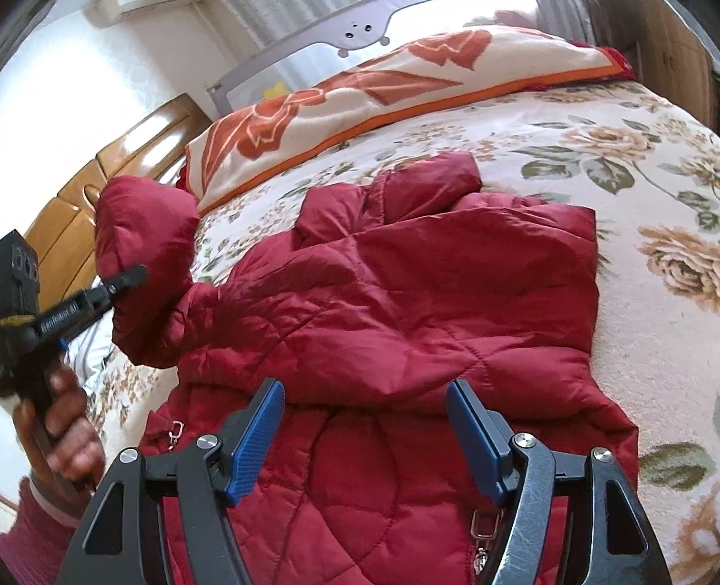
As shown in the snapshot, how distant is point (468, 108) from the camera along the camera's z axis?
0.552 m

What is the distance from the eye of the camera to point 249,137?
79.9 cm

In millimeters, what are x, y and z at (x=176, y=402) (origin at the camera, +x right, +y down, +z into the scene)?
(-215, 125, 277)

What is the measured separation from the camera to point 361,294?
0.733 feet

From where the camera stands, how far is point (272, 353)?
222 mm

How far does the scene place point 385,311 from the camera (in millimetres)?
213

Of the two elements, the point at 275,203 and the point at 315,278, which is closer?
the point at 315,278

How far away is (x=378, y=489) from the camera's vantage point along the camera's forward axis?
0.145 metres

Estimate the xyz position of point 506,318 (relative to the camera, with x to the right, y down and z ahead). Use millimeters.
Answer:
(97, 17, 178)

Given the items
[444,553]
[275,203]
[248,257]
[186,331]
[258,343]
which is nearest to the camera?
[444,553]

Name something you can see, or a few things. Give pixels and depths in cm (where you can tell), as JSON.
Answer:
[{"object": "red quilted jacket", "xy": [405, 313], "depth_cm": 20.9}, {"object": "flowered bedspread", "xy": [643, 217]}, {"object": "orange-and-cream flowered blanket", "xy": [381, 89], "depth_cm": 63.3}, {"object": "wooden headboard", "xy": [95, 179]}, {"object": "grey bed rail", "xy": [357, 32]}, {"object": "raised sleeve", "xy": [147, 246]}]

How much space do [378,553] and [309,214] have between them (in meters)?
0.368

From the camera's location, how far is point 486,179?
0.342 m

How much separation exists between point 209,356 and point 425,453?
0.217 m

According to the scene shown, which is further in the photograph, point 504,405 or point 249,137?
point 249,137

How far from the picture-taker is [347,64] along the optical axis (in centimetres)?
104.4

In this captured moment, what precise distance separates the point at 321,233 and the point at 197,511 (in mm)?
327

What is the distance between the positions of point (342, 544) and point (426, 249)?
0.212 metres
